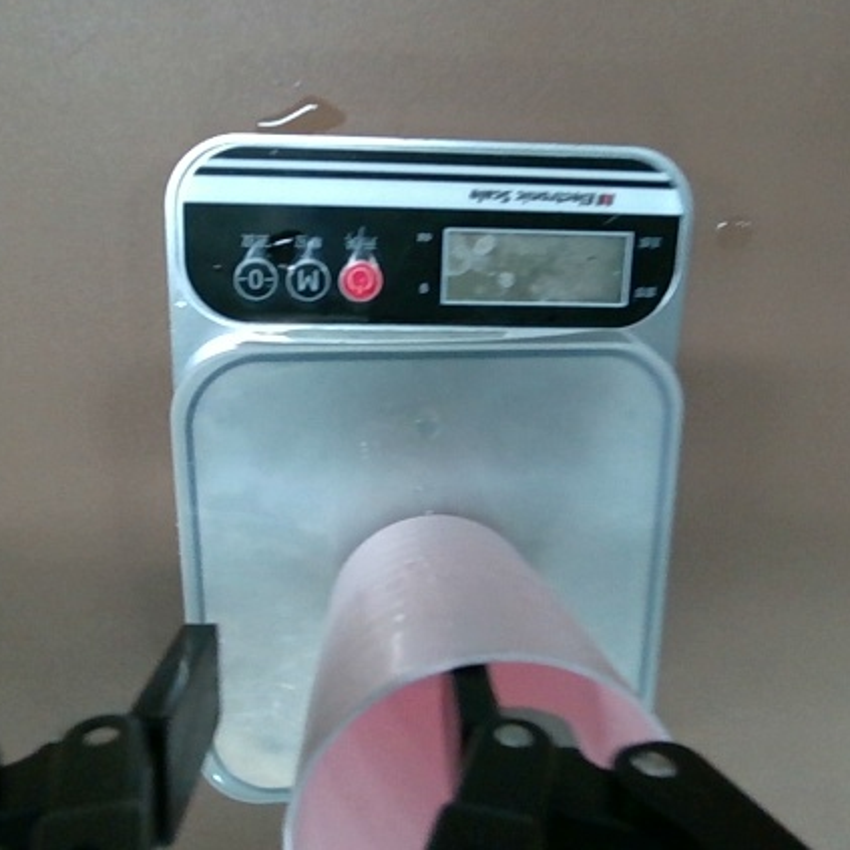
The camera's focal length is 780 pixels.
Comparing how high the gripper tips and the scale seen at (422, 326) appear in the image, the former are lower.
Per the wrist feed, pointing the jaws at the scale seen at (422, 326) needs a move up.
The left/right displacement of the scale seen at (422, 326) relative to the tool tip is 2.3 centimetres to the right.
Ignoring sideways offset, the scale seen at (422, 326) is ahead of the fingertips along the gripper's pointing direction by 6.1 centimetres.
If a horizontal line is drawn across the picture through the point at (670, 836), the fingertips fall above it.
